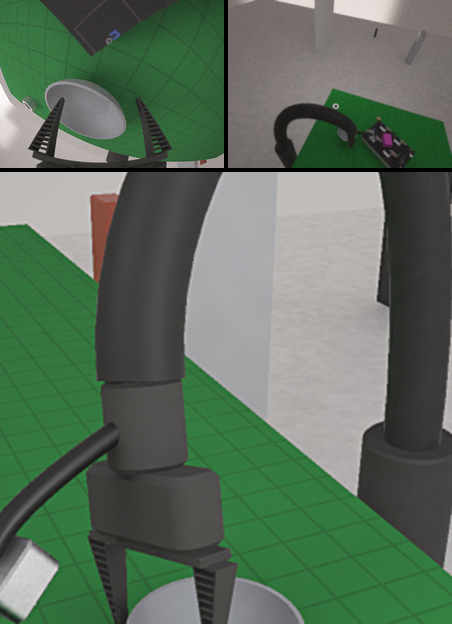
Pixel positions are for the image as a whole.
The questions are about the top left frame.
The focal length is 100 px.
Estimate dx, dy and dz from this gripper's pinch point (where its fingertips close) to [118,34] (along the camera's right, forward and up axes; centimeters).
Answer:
(1.7, -5.9, 4.5)

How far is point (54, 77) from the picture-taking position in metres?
0.127

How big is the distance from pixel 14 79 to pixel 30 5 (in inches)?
8.30

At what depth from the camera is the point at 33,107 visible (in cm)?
18.5

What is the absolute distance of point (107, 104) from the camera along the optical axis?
12.9 centimetres

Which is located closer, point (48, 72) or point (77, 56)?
point (77, 56)

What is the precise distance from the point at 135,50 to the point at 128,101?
0.066 m

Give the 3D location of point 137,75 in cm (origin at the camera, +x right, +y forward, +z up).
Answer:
(2.7, 10.1, 0.9)

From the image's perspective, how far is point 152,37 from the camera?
0.076 metres

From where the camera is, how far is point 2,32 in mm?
86

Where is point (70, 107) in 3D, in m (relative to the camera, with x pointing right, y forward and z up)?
(-0.066, 0.143, -0.038)

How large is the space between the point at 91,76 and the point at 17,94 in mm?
312

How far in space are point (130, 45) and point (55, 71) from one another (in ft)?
0.345

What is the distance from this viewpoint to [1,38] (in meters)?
0.097

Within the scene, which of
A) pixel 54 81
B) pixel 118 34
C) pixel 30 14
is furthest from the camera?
pixel 54 81

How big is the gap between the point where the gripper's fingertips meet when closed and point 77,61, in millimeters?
50

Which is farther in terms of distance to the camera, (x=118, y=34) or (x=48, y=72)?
(x=48, y=72)

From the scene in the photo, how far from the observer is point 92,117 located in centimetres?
15.1

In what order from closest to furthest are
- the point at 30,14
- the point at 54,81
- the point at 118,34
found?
1. the point at 118,34
2. the point at 30,14
3. the point at 54,81

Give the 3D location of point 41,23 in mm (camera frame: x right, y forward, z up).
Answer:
(-82, 80, 75)

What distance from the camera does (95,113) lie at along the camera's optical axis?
0.147 metres

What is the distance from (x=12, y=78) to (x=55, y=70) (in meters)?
0.198

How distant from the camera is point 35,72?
130mm

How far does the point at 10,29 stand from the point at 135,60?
214 millimetres

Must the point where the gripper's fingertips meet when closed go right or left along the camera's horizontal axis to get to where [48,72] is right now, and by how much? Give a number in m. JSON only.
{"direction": "left", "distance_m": 0.081}

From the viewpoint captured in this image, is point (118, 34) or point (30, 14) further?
point (30, 14)

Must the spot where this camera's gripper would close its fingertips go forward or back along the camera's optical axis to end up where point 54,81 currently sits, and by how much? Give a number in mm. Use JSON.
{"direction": "forward", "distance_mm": 24}
